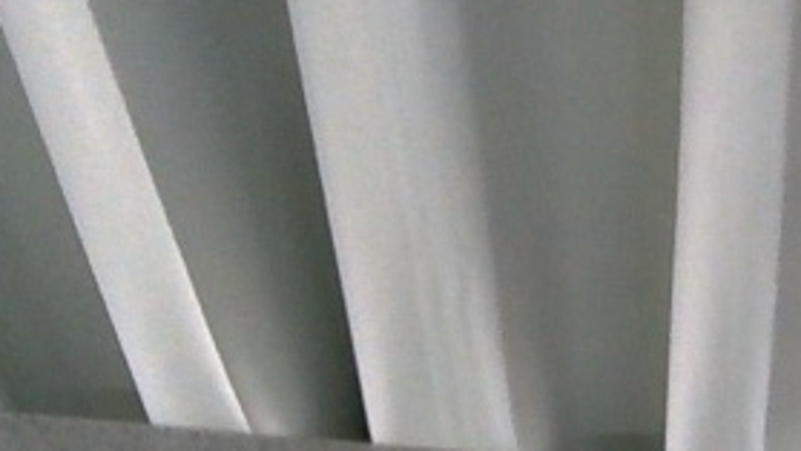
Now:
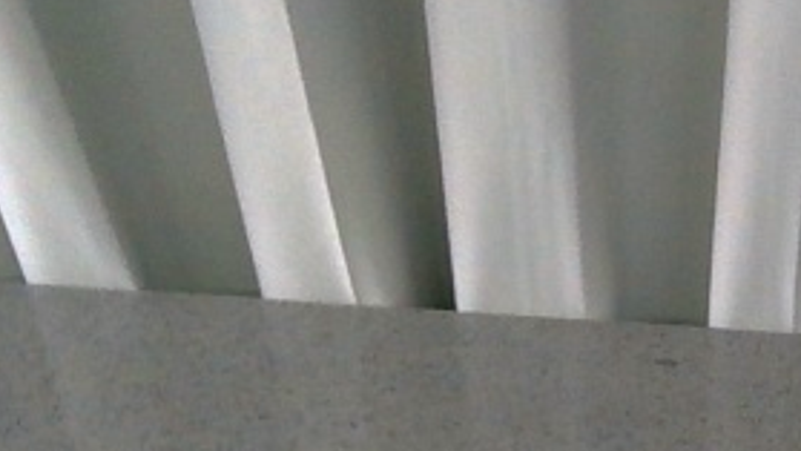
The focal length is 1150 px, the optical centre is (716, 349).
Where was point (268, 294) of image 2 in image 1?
[149, 422]
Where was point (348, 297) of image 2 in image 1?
[241, 426]
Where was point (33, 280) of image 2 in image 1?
out of view
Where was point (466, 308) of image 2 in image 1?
[379, 440]
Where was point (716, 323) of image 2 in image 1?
out of view
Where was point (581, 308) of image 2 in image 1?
[514, 444]
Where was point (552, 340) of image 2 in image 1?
out of view
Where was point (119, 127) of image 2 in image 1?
out of view
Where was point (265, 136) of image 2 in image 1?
[127, 251]
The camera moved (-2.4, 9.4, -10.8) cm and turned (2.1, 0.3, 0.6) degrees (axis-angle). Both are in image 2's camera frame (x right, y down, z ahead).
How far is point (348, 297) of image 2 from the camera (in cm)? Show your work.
In image 1: (241, 426)
Lens distortion: small
Without the rotation = (241, 426) rotated by (-2.1, -0.3, -0.6) degrees = (233, 474)
Parallax in y = 474 − 297 = 177 px
Pixels from centre = 474 − 349 = 125 px
Depth = (focal length × move down − pixels from centre × move ahead) ÷ parallax = (1150 × 9.4 − 125 × (-10.8)) ÷ 177 = (10810 − (-1350)) ÷ 177 = 12160 ÷ 177 = 68.7 cm
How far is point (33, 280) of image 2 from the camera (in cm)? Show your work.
In image 1: out of view, so can't triangulate
Depth by eye ≈ 70.9 cm
